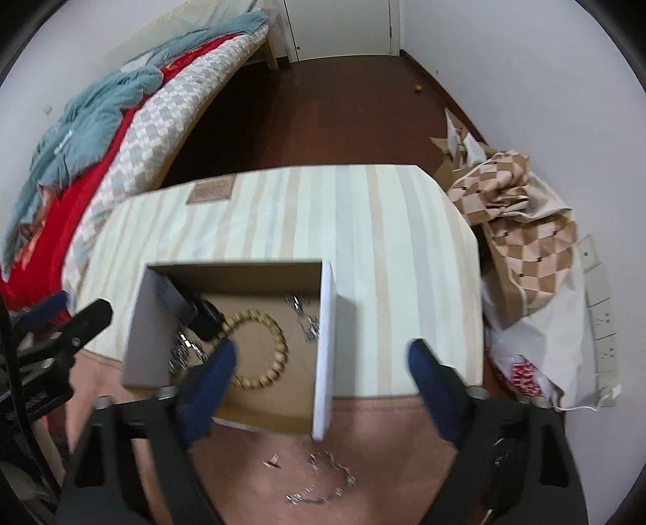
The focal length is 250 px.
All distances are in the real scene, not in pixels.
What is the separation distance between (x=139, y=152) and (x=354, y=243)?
0.558 metres

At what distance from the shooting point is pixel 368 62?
4.578 ft

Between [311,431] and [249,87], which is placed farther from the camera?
[249,87]

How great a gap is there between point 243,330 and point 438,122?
4.309ft

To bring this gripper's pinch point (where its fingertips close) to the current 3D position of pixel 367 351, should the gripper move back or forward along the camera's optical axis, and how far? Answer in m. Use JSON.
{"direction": "forward", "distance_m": 0.082}

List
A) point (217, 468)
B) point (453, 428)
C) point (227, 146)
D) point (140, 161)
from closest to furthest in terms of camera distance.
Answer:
point (453, 428) → point (217, 468) → point (140, 161) → point (227, 146)

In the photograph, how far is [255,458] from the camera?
0.181 metres

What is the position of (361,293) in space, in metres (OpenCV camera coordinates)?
(0.038, 0.018, 0.232)

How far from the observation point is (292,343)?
0.222 m

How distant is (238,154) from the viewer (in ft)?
3.412

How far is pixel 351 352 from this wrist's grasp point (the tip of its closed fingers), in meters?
0.093

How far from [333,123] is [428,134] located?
18.00 inches

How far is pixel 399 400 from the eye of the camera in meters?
0.190

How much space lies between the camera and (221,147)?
1.090 meters

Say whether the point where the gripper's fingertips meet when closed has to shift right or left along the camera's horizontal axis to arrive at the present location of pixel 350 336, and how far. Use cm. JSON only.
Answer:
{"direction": "right", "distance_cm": 2.5}

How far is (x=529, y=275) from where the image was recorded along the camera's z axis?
1.393 ft

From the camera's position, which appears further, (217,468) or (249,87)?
(249,87)

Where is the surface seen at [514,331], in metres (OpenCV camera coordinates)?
(0.474, 0.140, 0.464)

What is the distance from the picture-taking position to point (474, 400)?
6.4 cm

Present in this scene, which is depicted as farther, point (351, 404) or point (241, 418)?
point (351, 404)

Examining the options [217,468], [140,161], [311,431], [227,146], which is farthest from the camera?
[227,146]

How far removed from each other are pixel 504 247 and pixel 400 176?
15.68 inches

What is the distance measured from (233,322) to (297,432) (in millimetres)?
131

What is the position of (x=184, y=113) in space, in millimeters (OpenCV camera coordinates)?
(-388, -456, 516)

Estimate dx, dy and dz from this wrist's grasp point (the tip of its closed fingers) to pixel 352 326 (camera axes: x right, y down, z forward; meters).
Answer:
(0.027, 0.011, 0.092)

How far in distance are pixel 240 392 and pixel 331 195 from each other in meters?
0.235

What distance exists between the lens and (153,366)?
0.195m
